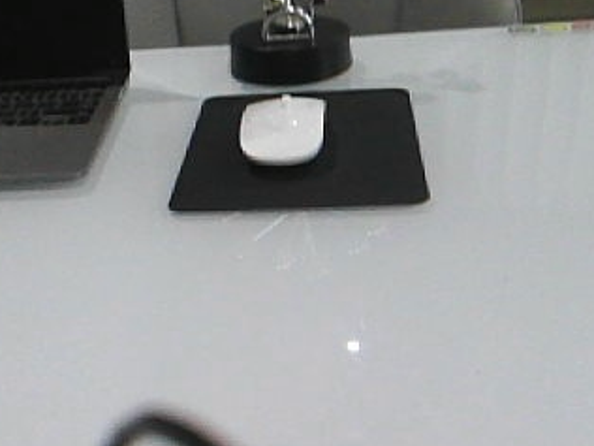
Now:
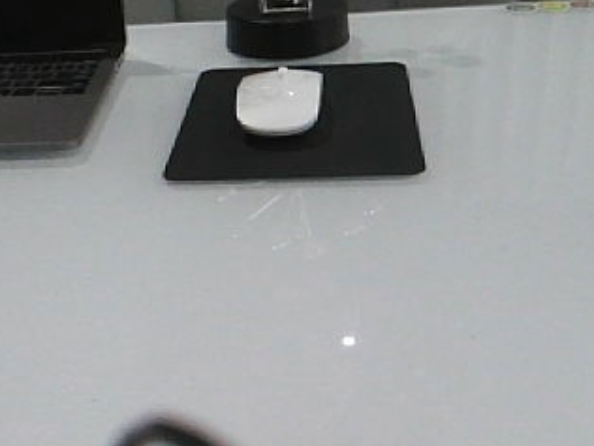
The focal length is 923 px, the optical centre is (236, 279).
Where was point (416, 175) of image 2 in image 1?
[419, 205]
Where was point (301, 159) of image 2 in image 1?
[306, 188]
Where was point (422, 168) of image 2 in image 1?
[425, 197]
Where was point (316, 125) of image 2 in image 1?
[320, 154]
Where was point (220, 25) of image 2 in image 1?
[224, 50]
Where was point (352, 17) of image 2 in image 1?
[354, 42]
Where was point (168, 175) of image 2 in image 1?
[173, 206]
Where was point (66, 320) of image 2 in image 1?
[73, 356]
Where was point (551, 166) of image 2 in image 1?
[554, 193]
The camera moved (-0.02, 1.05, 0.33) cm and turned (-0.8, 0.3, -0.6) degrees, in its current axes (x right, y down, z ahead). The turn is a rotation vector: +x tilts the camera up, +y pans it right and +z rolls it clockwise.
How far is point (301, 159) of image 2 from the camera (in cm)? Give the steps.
Same point in image 1: (306, 188)
Lens distortion: small
With the camera's turn undone = (306, 188) rotated by (0.8, -0.3, 0.6) degrees = (302, 176)
Shift in y = 176 - 159 = 17 px
Pixels from centre = 176 - 279 = -103 px
Depth = (focal length * move down - pixels from centre * move ahead) / shift = (923 * 1.05 - (-103) * 0.33) / 17 = (969.15 - (-33.99)) / 17 = 1003.14 / 17 = 59.0 cm
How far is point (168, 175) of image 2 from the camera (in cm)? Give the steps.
Same point in image 1: (173, 206)
Lens distortion: small
With the camera's turn undone = (173, 206) rotated by (0.8, -0.3, 0.6) degrees = (169, 192)
Shift in y = 192 - 175 = 17 px
Pixels from centre = 192 - 279 = -87 px
Depth = (focal length * move down - pixels from centre * move ahead) / shift = (923 * 1.05 - (-87) * 0.33) / 17 = (969.15 - (-28.71)) / 17 = 997.86 / 17 = 58.7 cm
